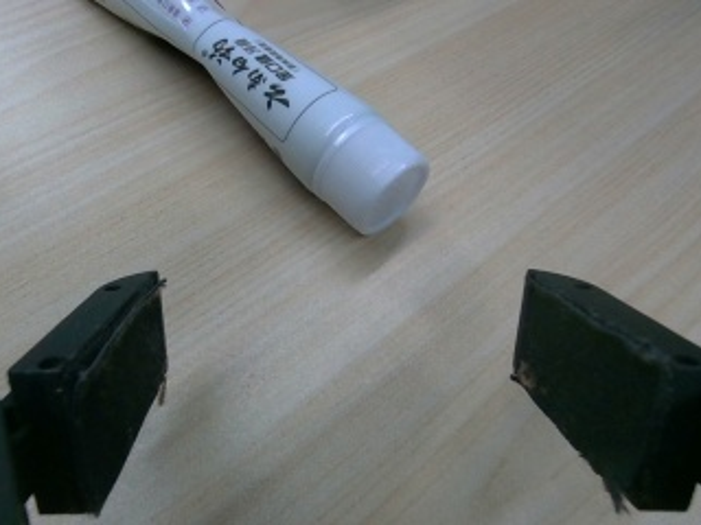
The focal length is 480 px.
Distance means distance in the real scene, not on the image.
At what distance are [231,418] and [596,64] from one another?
19.7 centimetres

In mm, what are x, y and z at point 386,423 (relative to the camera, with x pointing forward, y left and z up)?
(116, -8, -39)

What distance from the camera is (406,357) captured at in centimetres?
12.6

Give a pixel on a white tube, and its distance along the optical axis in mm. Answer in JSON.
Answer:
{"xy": [323, 132], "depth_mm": 128}

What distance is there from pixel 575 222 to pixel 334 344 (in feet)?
0.29

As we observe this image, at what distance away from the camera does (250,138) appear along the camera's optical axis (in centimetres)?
15.9

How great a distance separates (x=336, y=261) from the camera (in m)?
0.14

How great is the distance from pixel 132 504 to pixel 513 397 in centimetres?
9.4

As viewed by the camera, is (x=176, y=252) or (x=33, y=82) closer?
(x=176, y=252)

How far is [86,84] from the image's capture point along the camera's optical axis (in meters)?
0.16

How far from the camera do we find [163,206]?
140 millimetres

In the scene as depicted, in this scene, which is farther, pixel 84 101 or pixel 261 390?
pixel 84 101

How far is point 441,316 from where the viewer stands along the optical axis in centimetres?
13.4

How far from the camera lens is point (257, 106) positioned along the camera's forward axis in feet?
0.44

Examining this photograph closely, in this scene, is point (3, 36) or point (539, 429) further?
point (3, 36)

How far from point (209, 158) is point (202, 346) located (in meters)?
0.07

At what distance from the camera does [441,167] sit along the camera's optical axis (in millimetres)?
163

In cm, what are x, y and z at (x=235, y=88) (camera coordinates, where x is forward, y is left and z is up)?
(13.9, 3.4, 5.2)
